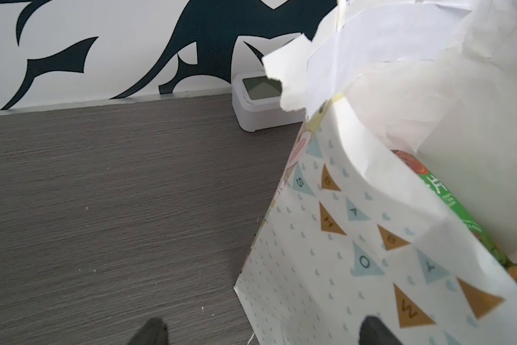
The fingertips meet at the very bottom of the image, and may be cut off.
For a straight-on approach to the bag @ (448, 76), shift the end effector 149 mm to the right and 42 mm up.
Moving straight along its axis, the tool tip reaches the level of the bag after 170 mm.
